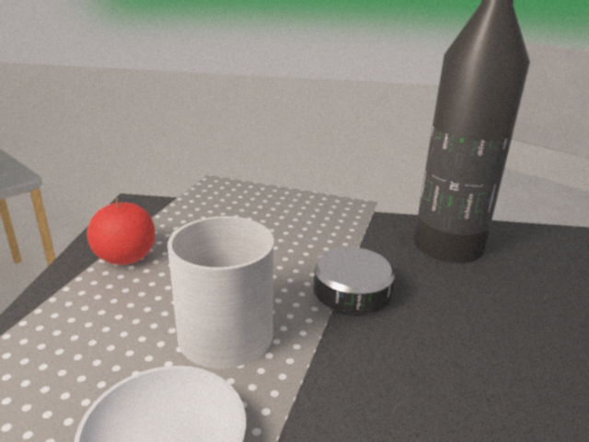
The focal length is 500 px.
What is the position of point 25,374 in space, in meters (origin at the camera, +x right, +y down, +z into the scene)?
(-0.230, 0.131, 0.427)

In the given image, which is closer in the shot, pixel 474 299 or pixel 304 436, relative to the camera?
pixel 304 436

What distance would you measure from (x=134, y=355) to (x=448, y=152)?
38.5cm

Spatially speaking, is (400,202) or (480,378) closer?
(480,378)

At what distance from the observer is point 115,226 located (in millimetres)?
540

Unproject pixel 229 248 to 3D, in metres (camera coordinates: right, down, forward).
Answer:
(-0.063, 0.026, 0.482)

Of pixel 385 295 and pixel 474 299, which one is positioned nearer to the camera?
pixel 385 295

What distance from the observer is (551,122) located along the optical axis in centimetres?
148.8

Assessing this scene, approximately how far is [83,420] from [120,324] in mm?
140

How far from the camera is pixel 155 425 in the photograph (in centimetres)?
38.0

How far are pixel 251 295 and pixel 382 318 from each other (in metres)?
0.161

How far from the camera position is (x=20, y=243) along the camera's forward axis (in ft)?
6.611

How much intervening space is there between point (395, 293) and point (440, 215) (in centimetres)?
11.2

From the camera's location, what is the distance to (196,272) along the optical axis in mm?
394

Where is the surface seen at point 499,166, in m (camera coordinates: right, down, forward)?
(0.227, -0.061, 0.554)

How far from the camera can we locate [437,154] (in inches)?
22.28

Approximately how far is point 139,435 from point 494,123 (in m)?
0.444

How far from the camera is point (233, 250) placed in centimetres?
48.3

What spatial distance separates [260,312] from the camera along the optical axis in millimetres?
432

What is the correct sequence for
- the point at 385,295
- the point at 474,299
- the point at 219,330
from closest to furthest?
the point at 219,330
the point at 385,295
the point at 474,299

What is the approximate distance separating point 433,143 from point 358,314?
0.711 feet

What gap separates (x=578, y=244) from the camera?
654mm

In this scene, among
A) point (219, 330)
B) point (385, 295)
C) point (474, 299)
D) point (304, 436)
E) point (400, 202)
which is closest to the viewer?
point (304, 436)
